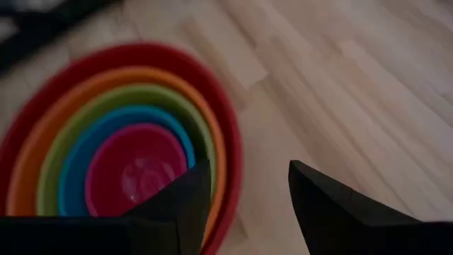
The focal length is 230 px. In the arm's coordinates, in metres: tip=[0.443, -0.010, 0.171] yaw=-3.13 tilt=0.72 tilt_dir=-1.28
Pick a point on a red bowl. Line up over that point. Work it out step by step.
Red bowl: pixel (142, 55)
Spot straight below the gripper: (271, 190)
Error right in the image ≈ -0.128 m
Error up in the image ≈ 0.141 m
Image right, in the arm's axes = (cos(yaw), sin(yaw)) = (cos(-3.13), sin(-3.13)) = (-1.000, -0.012)
Image up, in the arm's axes = (-sin(yaw), cos(yaw)) = (0.012, -1.000)
Move = error right * image right + error up * image up = -0.128 * (-1.000, -0.012) + 0.141 * (0.012, -1.000) = (0.130, -0.139) m
New position = tip + move = (0.443, -0.010) + (0.130, -0.139) = (0.573, -0.149) m
Length of the move = sqrt(0.130^2 + (-0.139)^2) = 0.190 m
Lined up to begin with (within 0.02 m)? 0.190 >= 0.02, so no
